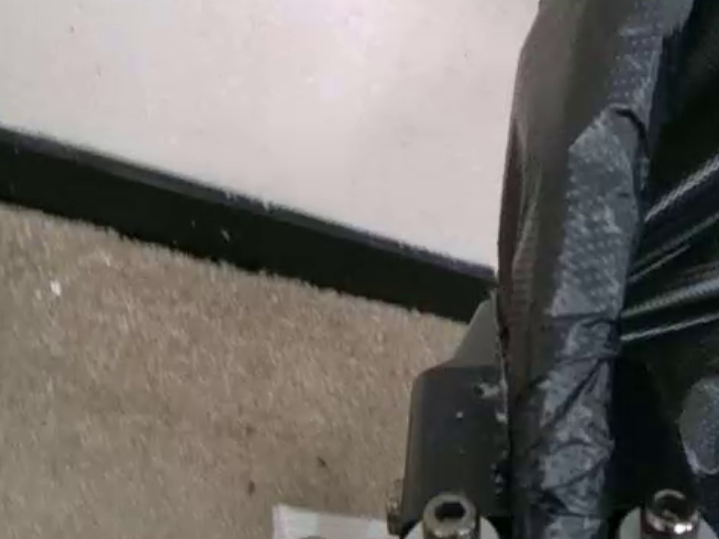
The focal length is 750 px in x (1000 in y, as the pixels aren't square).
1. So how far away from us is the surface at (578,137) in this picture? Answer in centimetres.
11.0
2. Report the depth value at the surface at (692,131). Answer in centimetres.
14.0
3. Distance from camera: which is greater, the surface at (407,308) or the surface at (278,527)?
surface at (407,308)
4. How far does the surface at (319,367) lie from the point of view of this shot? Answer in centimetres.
60.0
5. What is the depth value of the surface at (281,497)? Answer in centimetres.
53.9
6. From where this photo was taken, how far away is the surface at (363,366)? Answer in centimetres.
61.5
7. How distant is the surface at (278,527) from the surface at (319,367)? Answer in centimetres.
11.1
